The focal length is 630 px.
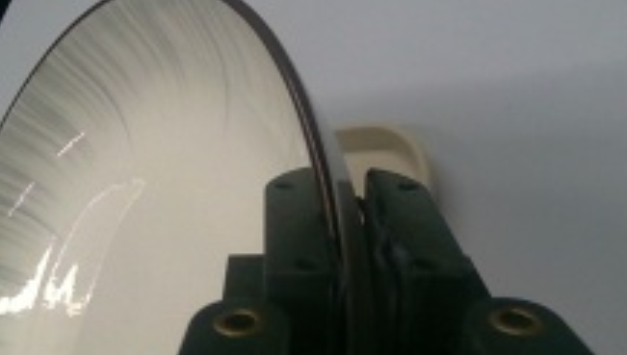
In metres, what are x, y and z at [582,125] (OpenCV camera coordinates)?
(0.092, -0.018, 0.219)

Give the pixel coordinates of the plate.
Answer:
(111, 269)

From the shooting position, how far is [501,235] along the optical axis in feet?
0.717

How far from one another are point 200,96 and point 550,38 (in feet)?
0.494

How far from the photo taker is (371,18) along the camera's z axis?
30.9cm

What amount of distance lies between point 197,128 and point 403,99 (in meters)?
0.135

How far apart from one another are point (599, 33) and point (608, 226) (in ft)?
0.246

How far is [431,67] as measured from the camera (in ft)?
0.892

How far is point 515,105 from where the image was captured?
0.239 metres

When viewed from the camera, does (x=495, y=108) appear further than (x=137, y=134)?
Yes

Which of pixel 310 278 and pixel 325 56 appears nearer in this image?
pixel 310 278

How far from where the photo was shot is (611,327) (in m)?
0.186

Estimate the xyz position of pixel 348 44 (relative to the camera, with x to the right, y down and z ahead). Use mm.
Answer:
(17, -65, 311)

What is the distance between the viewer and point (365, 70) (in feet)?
0.970

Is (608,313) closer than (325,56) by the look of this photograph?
Yes

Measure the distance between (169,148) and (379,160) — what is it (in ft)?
0.374

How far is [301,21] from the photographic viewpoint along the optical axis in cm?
34.1

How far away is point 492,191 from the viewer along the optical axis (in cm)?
22.9
